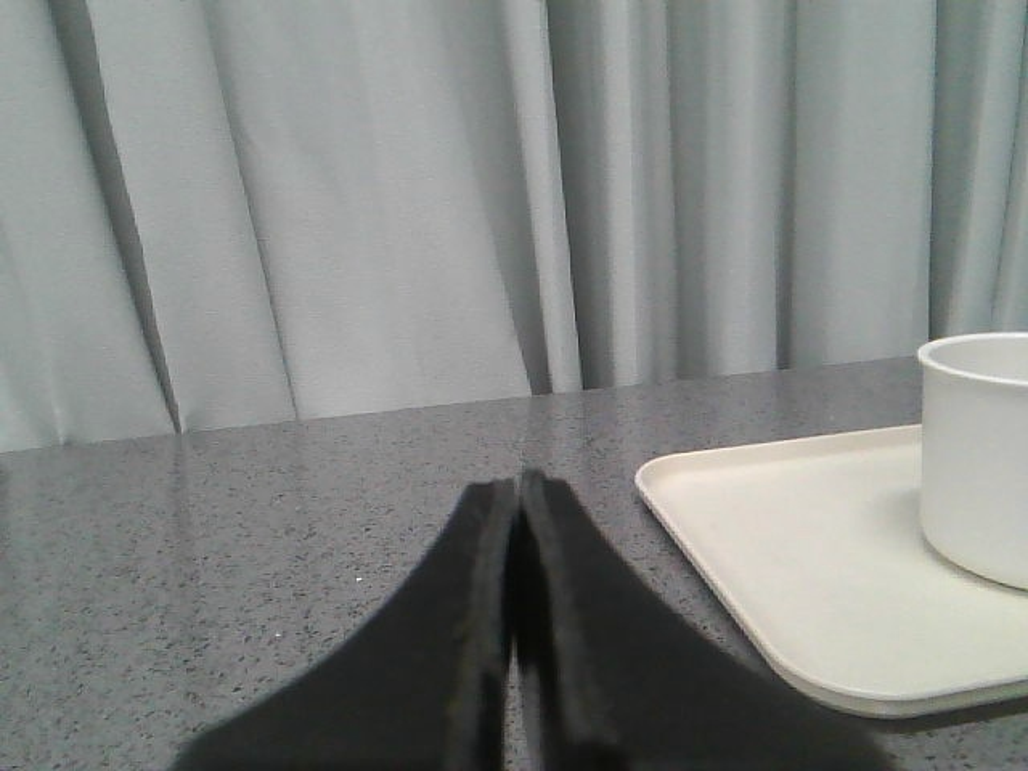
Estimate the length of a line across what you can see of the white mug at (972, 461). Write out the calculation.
Actual size ≈ 10.7 cm
Edge pixels: (972, 334), (972, 571)
Apparent size = 571 − 334 = 237 px
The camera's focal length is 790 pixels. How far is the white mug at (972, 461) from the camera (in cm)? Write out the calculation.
Depth = focal length × actual size / apparent size = 790 × 10.7 / 237 = 35.7 cm
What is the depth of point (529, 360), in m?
0.661
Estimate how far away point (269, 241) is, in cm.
60.6
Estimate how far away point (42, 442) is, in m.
0.607
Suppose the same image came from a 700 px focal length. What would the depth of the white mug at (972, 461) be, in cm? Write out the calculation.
Depth = focal length × actual size / apparent size = 700 × 10.7 / 237 = 31.6 cm
